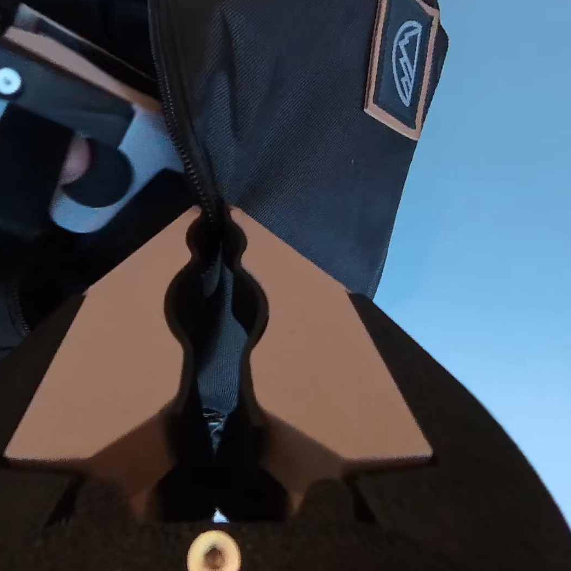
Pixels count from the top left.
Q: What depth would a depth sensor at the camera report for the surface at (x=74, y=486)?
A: 2.3 inches
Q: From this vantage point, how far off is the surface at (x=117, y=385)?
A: 2.9 inches
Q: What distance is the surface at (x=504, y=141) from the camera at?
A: 18.0 inches
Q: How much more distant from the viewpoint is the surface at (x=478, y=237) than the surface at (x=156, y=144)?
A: 12.8 inches
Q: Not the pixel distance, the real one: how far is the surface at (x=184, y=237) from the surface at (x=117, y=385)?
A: 1.9 inches
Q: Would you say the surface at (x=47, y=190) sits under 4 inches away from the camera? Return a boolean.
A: false
